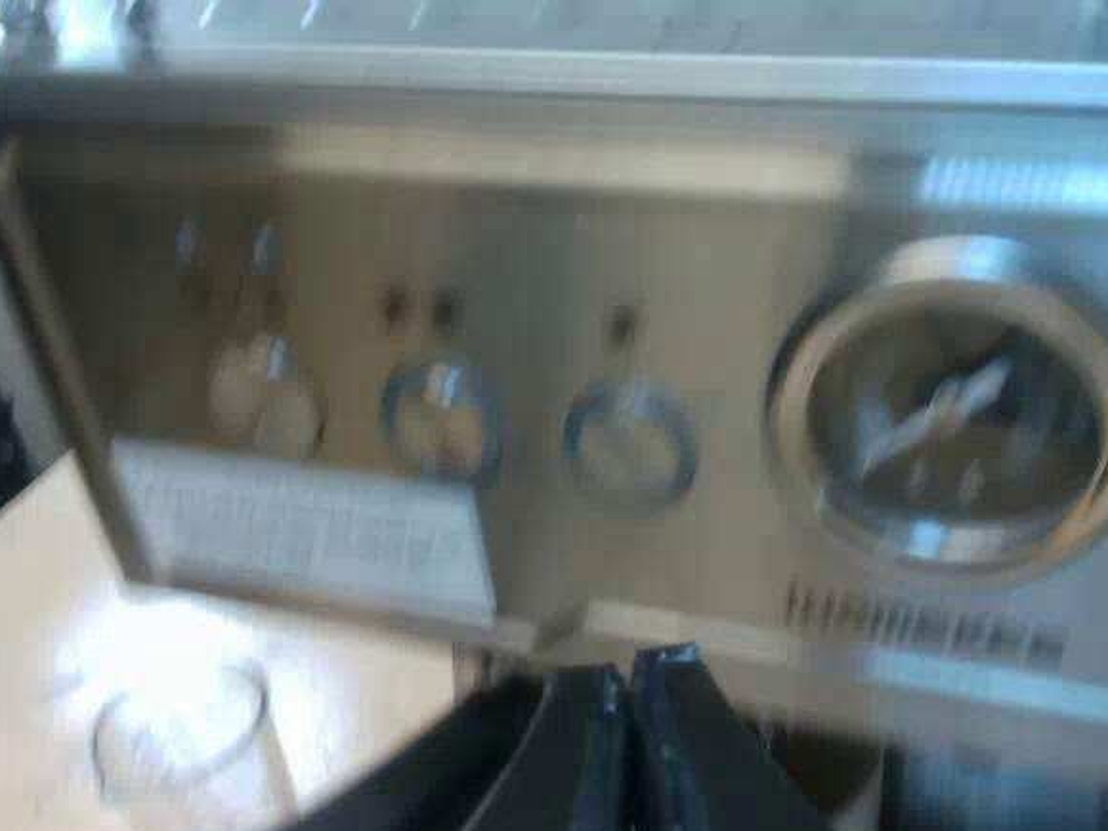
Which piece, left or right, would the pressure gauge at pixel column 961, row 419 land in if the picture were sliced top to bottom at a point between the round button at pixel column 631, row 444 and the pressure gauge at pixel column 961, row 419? Right
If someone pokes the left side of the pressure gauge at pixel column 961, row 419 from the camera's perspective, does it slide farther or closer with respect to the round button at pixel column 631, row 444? Farther
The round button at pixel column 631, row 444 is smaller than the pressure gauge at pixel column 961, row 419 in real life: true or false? True
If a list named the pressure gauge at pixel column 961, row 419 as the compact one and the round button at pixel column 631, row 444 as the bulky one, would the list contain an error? Yes
